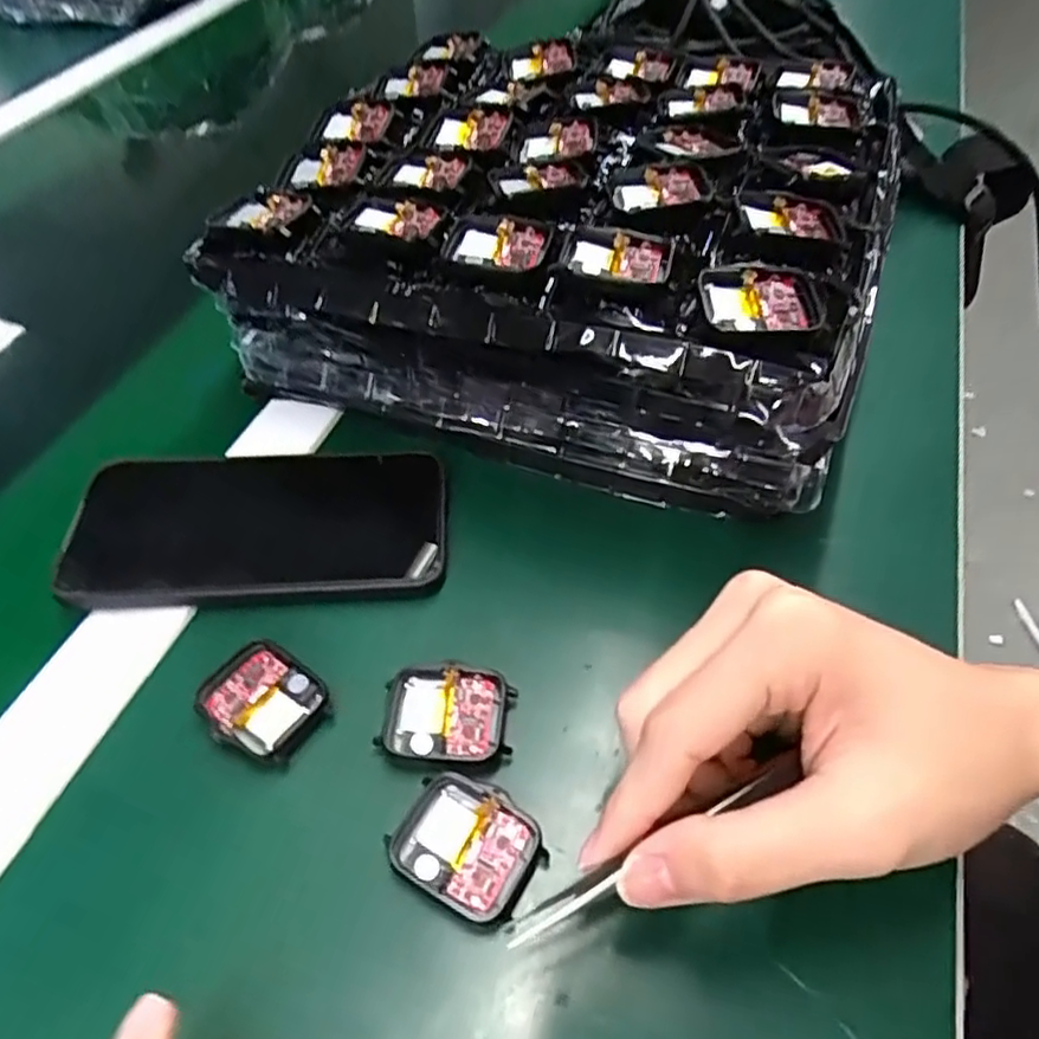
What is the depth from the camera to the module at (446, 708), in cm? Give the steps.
Opposite edges: (386, 696), (517, 696)
Physical size across the view ≈ 4.8 cm
Apparent size = 517 − 386 = 131 px
Focal length ≈ 760 px
Depth = focal length × physical size / apparent size = 760 × 4.8 / 131 = 27.8 cm
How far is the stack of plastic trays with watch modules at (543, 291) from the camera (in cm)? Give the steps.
Opposite edges: (186, 251), (887, 247)
Physical size across the view ≈ 36.7 cm
Apparent size = √((887 − 186)² + (251 − 247)²) = 701 px
Depth = focal length × physical size / apparent size = 760 × 36.7 / 701 = 39.8 cm
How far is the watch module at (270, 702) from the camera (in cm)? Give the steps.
Opposite edges: (297, 659), (221, 743)
Physical size across the view ≈ 4.3 cm
Apparent size = √((297 − 221)² + (743 − 659)²) = 113 px
Depth = focal length × physical size / apparent size = 760 × 4.3 / 113 = 28.9 cm
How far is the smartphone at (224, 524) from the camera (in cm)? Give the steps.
Opposite edges: (66, 536), (447, 521)
Physical size across the view ≈ 16.8 cm
Apparent size = √((447 − 66)² + (536 − 521)²) = 381 px
Depth = focal length × physical size / apparent size = 760 × 16.8 / 381 = 33.5 cm
